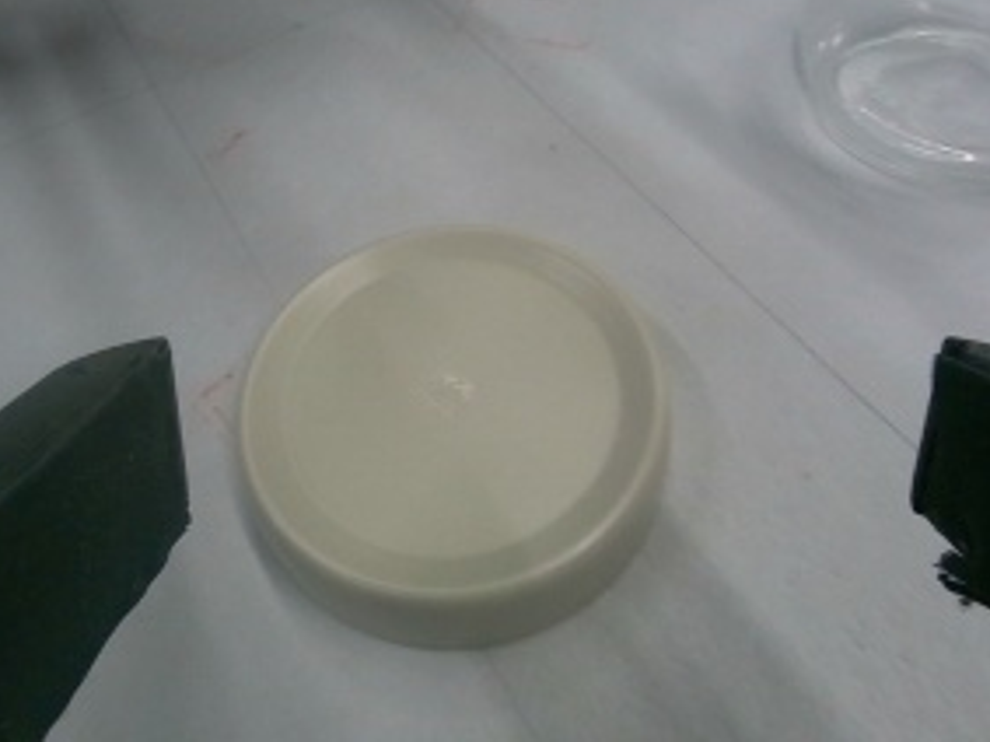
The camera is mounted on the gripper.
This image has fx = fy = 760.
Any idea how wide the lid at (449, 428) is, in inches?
3.1 in

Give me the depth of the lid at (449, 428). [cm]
13.9 cm

